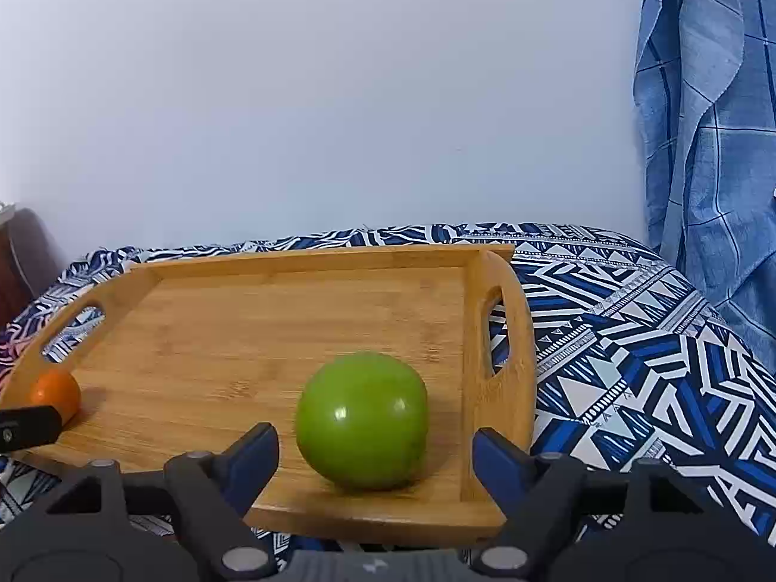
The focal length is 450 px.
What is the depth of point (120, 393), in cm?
26.7
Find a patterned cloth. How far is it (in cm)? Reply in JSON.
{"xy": [641, 371], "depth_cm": 24.9}
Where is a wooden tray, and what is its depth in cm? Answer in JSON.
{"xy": [202, 349], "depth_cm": 30.0}
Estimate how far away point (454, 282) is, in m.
0.340
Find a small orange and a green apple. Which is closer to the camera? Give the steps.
Small orange: at (56, 387), depth ≈ 22.6 cm
Green apple: at (363, 408), depth ≈ 16.5 cm
Comparison: 16.5 < 22.6
Closer: green apple
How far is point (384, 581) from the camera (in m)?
0.053
